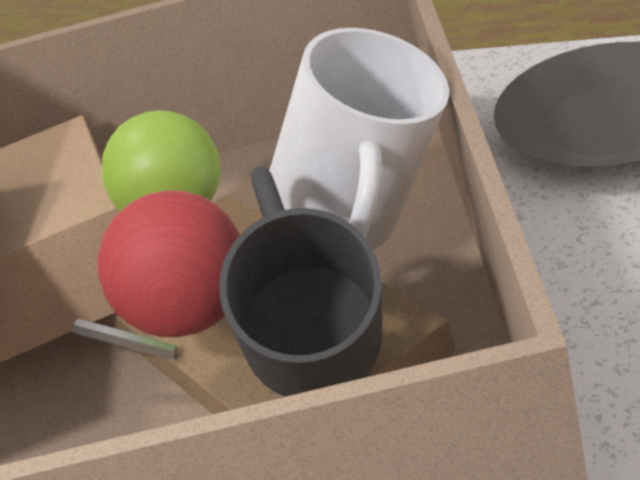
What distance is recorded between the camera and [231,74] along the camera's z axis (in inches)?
30.87

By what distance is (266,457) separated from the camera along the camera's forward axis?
444 millimetres

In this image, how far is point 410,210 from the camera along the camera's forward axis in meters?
0.712

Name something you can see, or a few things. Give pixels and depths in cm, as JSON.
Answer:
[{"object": "mug", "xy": [302, 296], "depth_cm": 58.1}]

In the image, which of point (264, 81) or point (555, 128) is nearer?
point (555, 128)

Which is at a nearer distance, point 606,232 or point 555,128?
point 606,232

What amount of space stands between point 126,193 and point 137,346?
82 mm

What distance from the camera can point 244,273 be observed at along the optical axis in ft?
1.774

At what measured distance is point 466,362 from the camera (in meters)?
0.429

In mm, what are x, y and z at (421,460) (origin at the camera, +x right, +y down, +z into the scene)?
(39, 86, 452)

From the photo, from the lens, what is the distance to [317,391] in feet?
1.431

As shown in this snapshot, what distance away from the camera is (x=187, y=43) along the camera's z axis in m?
0.768

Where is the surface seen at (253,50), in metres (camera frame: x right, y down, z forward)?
(-0.044, -0.126, 0.775)

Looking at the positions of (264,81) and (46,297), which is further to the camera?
(264,81)

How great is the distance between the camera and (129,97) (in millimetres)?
787

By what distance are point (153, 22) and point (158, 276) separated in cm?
27.8

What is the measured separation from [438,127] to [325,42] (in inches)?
7.90

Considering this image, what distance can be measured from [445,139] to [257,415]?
0.332m
